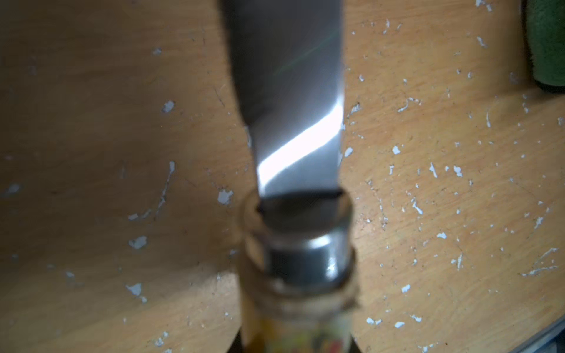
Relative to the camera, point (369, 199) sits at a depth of 141 millimetres.
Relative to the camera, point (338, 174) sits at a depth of 132 millimetres.
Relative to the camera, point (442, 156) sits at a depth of 152 millimetres.
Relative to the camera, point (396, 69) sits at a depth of 134 millimetres.
